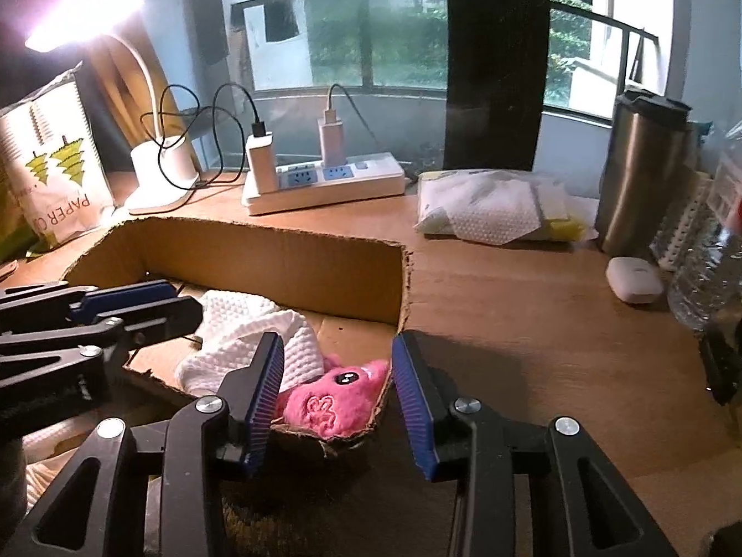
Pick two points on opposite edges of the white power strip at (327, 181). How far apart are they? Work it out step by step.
Physical size: about 19.0 cm
Edges: (242, 194), (403, 171)
Size in the image = sqrt((403 - 242)^2 + (194 - 171)^2) = 163 px
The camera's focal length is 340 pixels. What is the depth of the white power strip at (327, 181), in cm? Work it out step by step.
Depth = focal length * physical size / size in the image = 340 * 19.0 / 163 = 39.6 cm
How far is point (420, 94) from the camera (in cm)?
47.0
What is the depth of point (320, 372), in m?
0.17
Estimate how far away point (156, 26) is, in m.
0.38
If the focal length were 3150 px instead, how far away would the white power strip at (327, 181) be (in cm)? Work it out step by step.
Depth = focal length * physical size / size in the image = 3150 * 19.0 / 163 = 367.2 cm
